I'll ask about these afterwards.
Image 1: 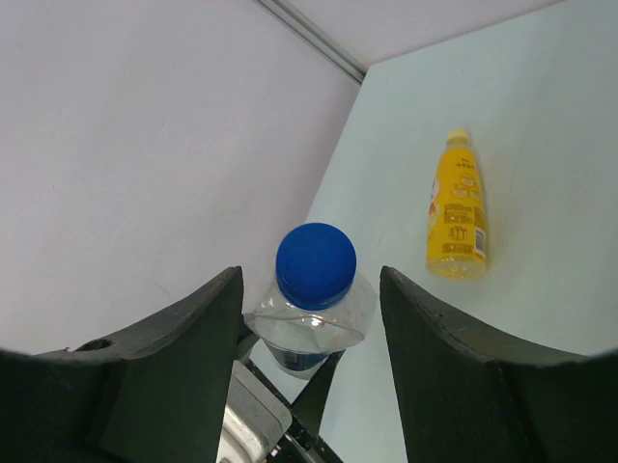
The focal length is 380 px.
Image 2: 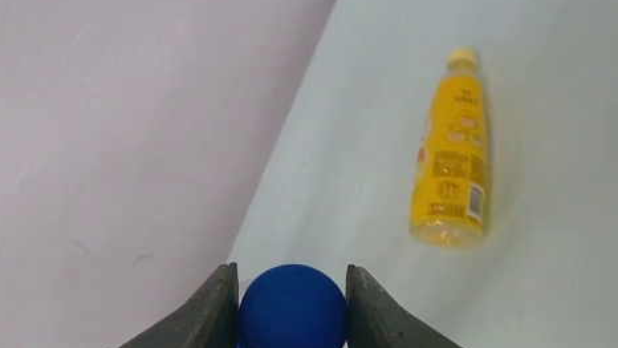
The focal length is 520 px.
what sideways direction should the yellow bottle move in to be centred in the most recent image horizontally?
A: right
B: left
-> B: left
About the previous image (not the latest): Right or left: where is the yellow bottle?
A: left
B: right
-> B: right
